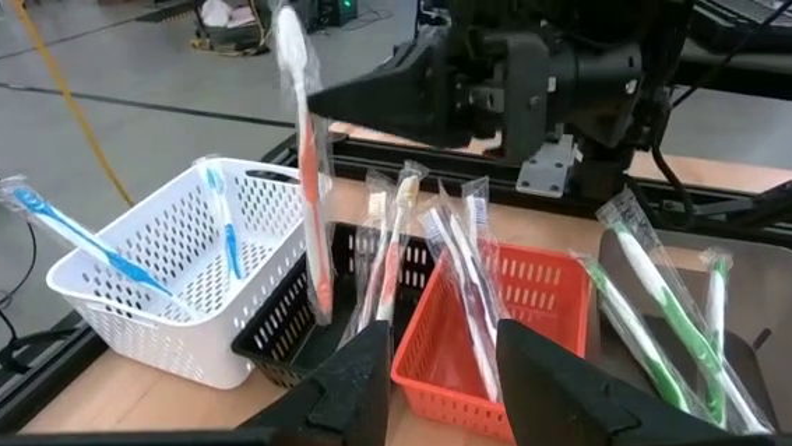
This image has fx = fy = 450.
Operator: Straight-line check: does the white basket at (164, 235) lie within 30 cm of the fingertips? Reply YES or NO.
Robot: NO
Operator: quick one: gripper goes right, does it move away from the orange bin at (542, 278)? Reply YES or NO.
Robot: NO
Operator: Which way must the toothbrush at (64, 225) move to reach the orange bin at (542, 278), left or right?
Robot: right
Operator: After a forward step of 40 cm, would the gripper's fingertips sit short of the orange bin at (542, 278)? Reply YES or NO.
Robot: NO
